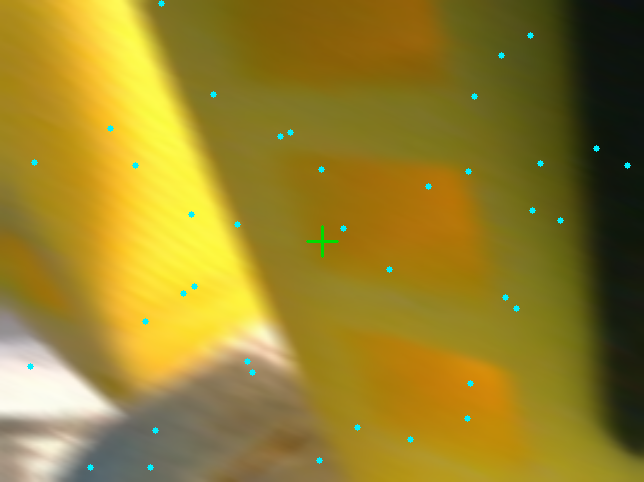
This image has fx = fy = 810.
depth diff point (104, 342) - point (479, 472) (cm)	2.0
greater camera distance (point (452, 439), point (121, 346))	point (121, 346)
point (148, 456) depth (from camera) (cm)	6.6
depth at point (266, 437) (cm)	6.8
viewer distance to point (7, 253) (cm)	6.9
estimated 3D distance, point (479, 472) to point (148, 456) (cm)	3.0
